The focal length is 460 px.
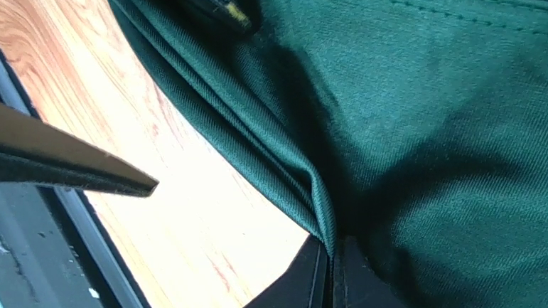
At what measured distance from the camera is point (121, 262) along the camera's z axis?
0.254 metres

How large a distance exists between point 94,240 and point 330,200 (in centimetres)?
18.4

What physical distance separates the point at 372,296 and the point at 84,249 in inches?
9.32

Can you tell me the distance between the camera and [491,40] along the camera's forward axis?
0.362 feet

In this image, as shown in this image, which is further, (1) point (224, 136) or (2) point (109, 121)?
(2) point (109, 121)

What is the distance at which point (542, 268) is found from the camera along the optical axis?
0.362 feet

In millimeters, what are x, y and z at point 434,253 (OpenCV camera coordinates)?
(47, 29, 128)

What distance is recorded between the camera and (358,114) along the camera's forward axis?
0.452 feet

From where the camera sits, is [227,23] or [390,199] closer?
[390,199]

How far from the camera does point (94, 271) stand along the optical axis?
0.276 meters

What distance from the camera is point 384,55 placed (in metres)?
0.129

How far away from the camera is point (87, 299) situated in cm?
27.3

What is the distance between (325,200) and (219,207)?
70 millimetres

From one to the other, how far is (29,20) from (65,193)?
9.8 cm

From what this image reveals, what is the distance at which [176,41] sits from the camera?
162 mm

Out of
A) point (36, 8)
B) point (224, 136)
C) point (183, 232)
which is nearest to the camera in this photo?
point (224, 136)

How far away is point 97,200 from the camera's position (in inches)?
9.98

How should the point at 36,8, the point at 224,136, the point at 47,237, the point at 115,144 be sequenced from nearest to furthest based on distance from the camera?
1. the point at 224,136
2. the point at 115,144
3. the point at 36,8
4. the point at 47,237

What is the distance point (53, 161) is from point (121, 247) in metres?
0.121

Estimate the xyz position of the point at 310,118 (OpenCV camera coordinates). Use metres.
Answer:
(0.012, -0.011, 0.149)

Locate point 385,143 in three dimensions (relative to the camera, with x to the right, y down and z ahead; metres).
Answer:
(0.033, -0.003, 0.133)

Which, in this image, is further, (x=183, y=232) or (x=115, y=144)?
(x=115, y=144)

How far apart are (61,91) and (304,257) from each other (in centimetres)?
19.4
